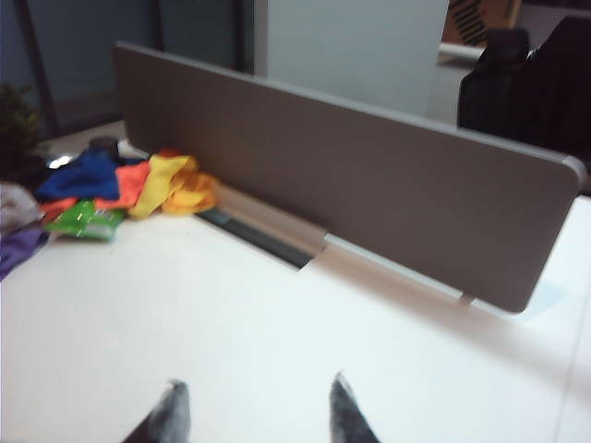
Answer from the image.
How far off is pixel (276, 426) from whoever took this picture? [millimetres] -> 616
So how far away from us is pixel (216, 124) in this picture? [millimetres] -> 1057
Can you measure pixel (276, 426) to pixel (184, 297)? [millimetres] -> 327
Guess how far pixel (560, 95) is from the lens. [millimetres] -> 2297
